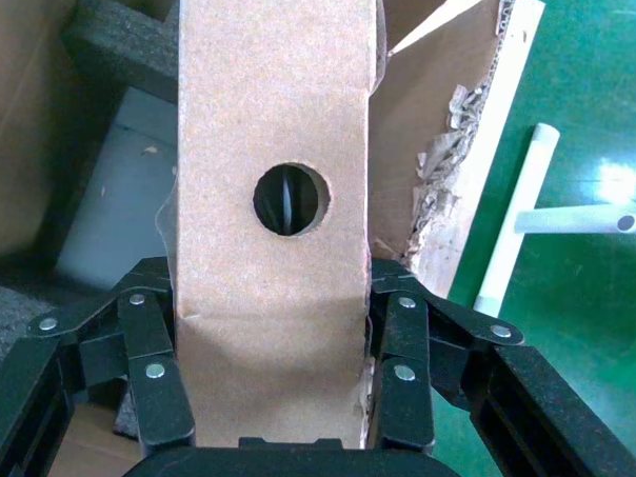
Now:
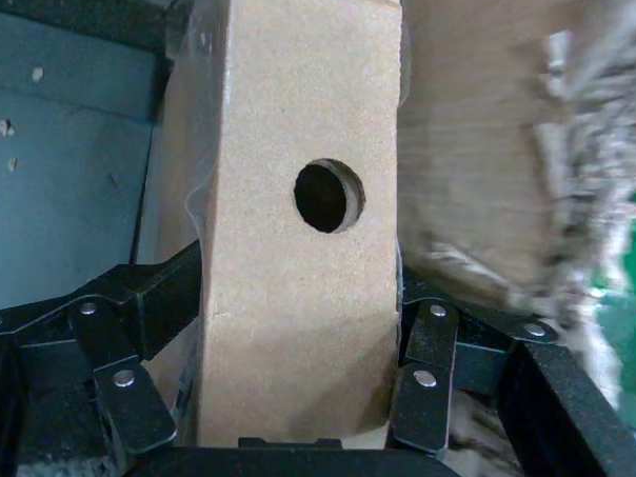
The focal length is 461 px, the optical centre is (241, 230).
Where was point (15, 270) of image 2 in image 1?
[163, 251]
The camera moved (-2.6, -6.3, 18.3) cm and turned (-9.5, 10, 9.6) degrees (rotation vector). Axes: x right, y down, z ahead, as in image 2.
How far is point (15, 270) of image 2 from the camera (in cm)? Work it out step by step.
Same point in image 1: (163, 251)
Lens distortion: small
With the camera's turn undone = (163, 251) rotated by (9.5, -10, -9.6) degrees = (75, 194)
Parallax in y = 194 - 270 = -76 px
Pixels from centre = 194 - 230 = -36 px
Depth = (focal length × move down - pixels from centre × move ahead) / parallax = (461 × (-6.3) - (-36) × 18.3) / (-76) = (-2904.3 - (-658.8)) / (-76) = -2245.5 / (-76) = 29.5 cm
